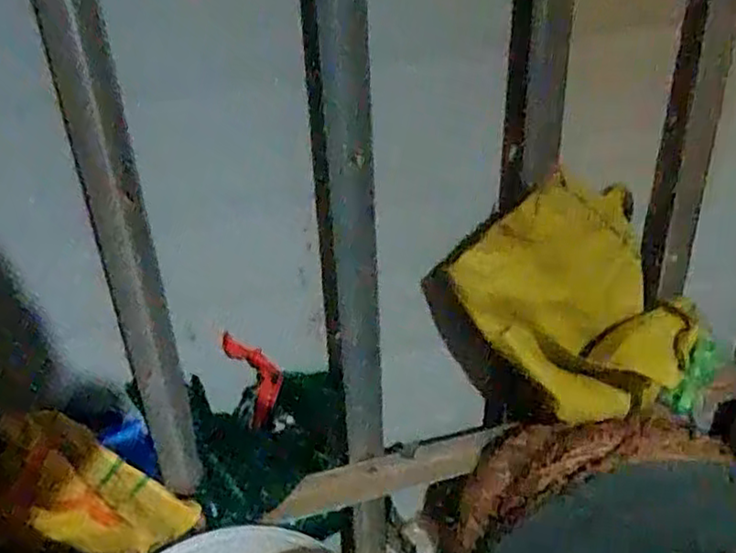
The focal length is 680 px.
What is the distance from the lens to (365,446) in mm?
740

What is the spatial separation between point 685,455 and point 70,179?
25.92 inches

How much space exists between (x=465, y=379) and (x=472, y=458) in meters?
0.093

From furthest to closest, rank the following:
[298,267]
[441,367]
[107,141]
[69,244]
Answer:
1. [441,367]
2. [298,267]
3. [69,244]
4. [107,141]

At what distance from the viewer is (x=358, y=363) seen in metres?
0.702

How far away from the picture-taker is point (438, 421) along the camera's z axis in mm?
796

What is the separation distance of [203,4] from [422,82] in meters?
0.195

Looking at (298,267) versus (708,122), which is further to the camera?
(298,267)

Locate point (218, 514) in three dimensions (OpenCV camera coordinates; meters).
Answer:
(-0.148, 0.234, 0.668)

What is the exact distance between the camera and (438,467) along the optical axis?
0.781 meters

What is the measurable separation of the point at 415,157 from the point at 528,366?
25.0 centimetres

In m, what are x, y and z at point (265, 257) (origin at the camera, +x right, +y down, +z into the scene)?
(-0.097, -0.018, 0.641)

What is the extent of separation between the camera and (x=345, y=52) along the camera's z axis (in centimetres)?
49.3

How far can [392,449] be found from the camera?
80.7cm

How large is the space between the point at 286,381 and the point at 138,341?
16.2 cm

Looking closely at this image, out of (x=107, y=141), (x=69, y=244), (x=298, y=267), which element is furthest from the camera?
(x=298, y=267)

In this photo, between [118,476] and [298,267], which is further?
[298,267]

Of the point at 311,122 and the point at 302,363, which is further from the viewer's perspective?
the point at 302,363

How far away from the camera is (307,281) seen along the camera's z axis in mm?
647

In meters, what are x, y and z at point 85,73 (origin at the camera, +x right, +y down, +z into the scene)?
(-0.195, -0.140, 0.467)

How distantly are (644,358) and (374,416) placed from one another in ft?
0.922

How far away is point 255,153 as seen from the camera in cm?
58.5

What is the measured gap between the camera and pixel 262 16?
19.62 inches
